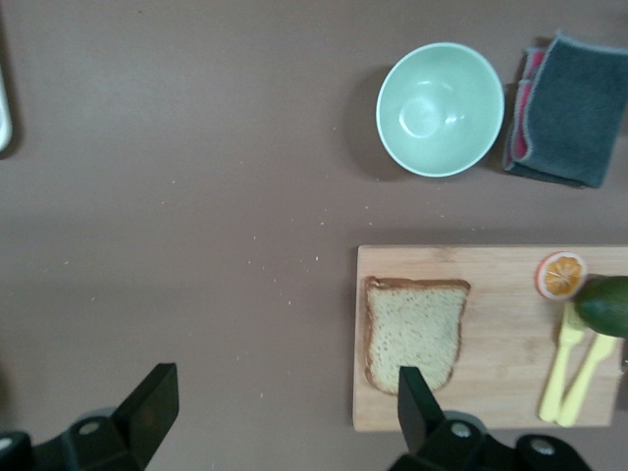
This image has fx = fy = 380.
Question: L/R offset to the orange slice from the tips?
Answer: Around 29.0 cm right.

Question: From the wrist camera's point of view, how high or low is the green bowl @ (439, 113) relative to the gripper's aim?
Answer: You need 15.9 cm up.

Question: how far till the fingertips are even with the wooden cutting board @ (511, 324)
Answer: Something like 27.1 cm.

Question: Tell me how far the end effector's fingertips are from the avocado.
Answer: approx 38.1 cm

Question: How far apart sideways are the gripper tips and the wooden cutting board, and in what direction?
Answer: For the wooden cutting board: 24.3 cm right.

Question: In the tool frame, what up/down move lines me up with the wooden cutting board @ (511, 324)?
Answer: You'd move 7.5 cm down.

